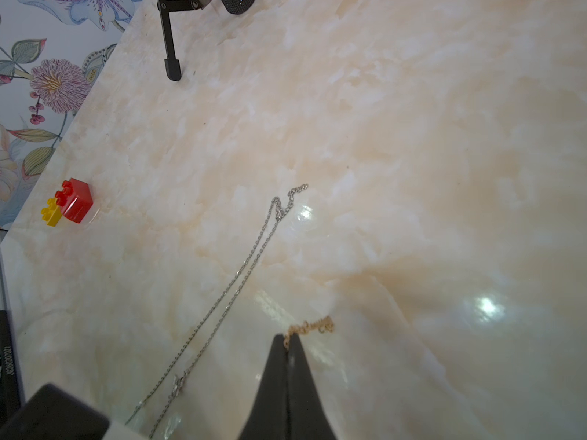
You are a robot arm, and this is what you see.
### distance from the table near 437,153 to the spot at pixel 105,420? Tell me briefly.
174 millimetres

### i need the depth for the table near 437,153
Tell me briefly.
Around 133 millimetres.

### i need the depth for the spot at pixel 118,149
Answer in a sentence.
Its depth is about 313 millimetres.

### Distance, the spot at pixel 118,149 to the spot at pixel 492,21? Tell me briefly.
Roughly 385 millimetres in a straight line.

